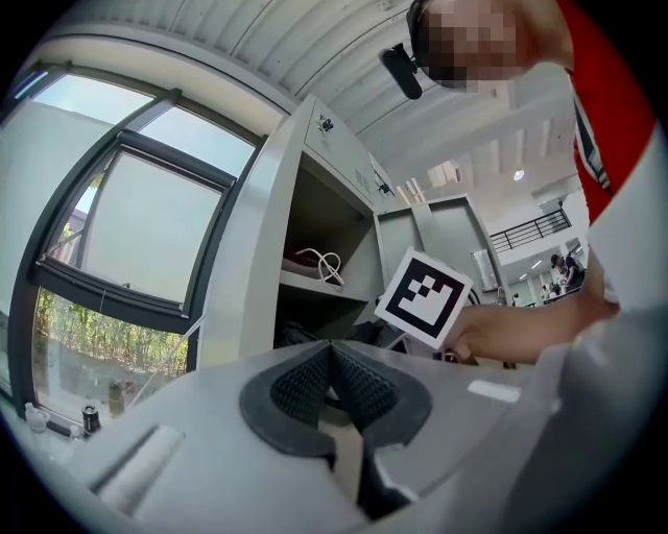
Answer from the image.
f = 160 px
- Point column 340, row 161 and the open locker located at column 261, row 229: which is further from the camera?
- point column 340, row 161
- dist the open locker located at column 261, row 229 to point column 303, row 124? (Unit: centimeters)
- 30.8 cm
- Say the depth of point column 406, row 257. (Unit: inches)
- 5.2 in
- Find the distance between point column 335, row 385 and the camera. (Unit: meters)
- 0.096 m
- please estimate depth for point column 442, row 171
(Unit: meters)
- 3.243 m
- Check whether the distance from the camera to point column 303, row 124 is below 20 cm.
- no
